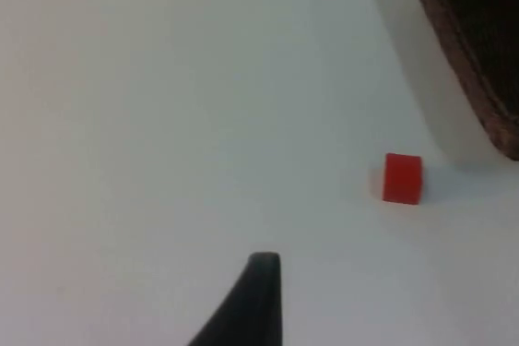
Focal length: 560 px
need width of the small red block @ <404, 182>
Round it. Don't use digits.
Three centimetres
